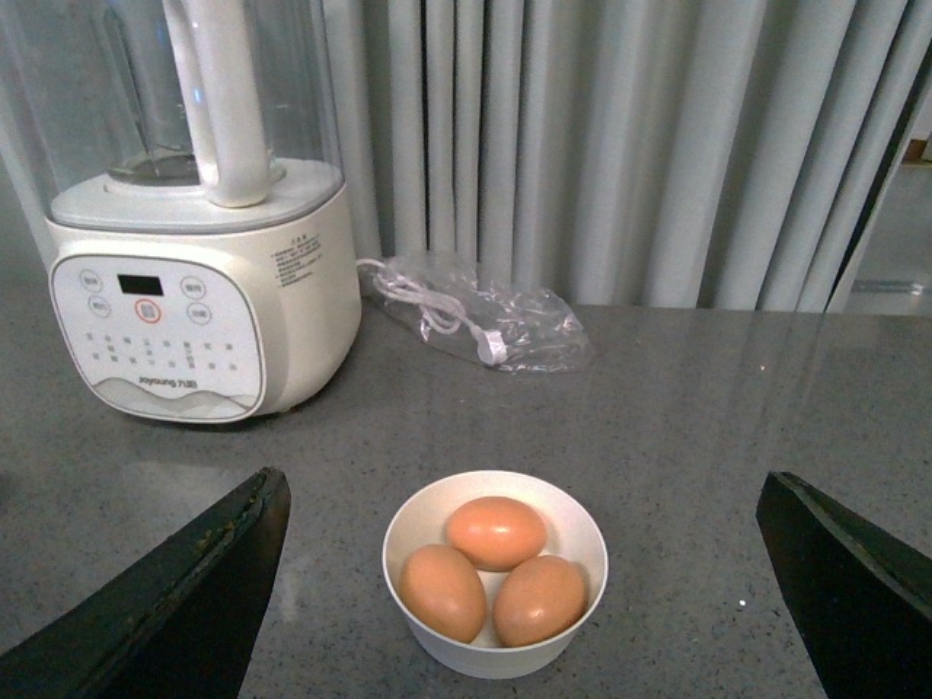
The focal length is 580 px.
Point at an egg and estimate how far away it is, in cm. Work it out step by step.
Position in the image: (542, 596)
Endpoints: (492, 617), (583, 581)
Apparent span = √((583 - 492)² + (617 - 581)²) = 98 px
Real span ≈ 4.9 cm
Distance = focal length × real span / apparent span = 580 × 4.9 / 98 = 29.0 cm
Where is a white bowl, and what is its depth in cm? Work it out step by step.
Position in the image: (574, 538)
Endpoints: (417, 492), (568, 643)
Apparent span = √((568 - 417)² + (643 - 492)²) = 214 px
Real span ≈ 11.7 cm
Distance = focal length × real span / apparent span = 580 × 11.7 / 214 = 31.7 cm
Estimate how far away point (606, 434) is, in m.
0.47
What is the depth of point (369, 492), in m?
0.41
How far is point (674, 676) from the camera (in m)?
0.30
